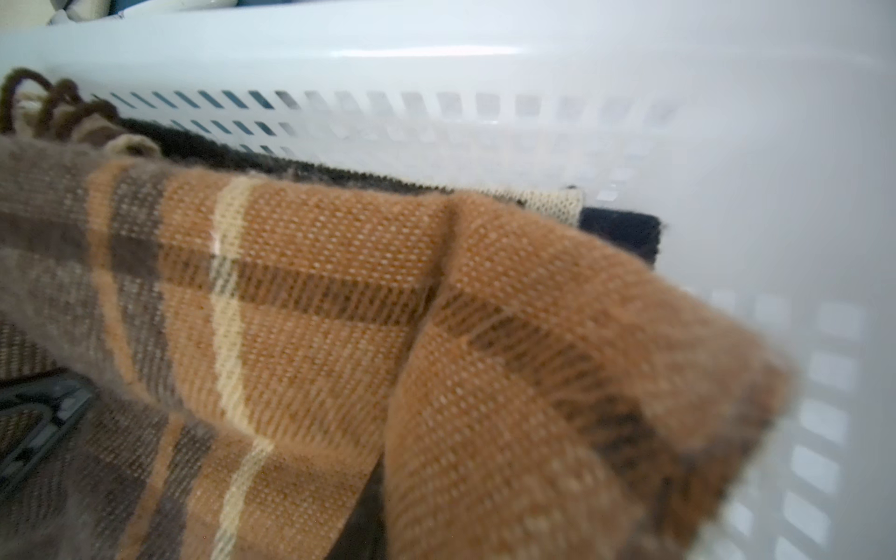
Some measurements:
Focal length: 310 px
Fingertips to the basket at pixel (461,51), what's the distance? Give it in centimetres.

10.5

